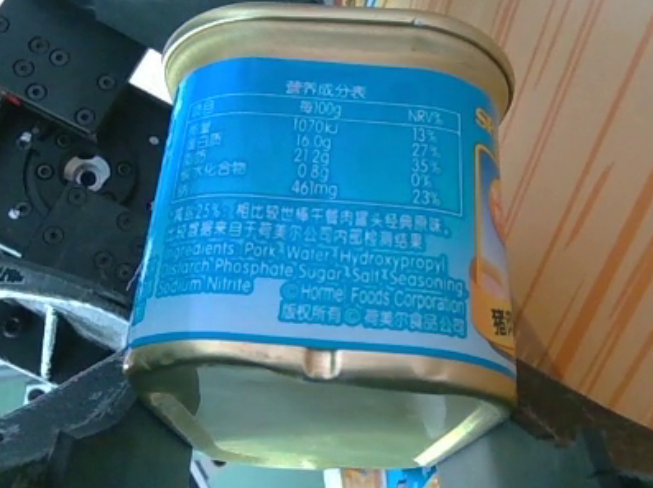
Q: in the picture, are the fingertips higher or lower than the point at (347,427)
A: higher
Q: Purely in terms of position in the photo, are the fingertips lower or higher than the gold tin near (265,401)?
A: higher
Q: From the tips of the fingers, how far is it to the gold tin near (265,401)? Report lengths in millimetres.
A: 58 millimetres
